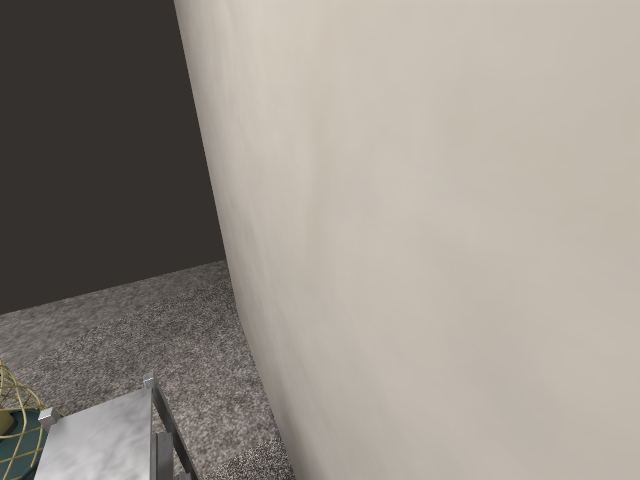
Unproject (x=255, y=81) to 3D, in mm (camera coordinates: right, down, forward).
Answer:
(-136, -335, 622)

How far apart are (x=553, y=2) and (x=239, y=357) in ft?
8.125

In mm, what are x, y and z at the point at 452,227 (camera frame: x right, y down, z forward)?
(107, -10, 239)

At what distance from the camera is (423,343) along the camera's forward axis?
30.8cm

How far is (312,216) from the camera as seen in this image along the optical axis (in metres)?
0.506

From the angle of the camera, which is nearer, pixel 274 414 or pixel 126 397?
pixel 126 397

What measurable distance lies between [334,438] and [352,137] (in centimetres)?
69.4

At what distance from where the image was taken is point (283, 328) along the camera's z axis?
952 mm

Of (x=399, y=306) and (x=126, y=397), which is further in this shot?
(x=126, y=397)

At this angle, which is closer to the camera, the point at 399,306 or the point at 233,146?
the point at 399,306

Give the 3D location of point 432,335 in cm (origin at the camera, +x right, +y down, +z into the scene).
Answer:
(11.2, 9.5, 29.2)

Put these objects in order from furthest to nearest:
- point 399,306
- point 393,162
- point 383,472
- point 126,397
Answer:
point 126,397 > point 383,472 > point 399,306 > point 393,162

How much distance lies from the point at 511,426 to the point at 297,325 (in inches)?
23.20

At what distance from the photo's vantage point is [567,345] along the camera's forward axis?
7.09 inches

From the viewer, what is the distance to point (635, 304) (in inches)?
5.77

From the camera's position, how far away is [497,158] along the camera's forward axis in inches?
7.58

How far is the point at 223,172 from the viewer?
138.8 cm

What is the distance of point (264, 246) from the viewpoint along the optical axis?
927 millimetres

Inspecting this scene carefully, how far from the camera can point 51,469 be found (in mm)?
739

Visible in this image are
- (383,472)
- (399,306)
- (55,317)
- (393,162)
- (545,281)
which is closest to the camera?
(545,281)

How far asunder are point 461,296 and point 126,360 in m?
2.745

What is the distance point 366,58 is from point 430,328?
272mm

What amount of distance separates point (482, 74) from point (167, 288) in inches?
134.70
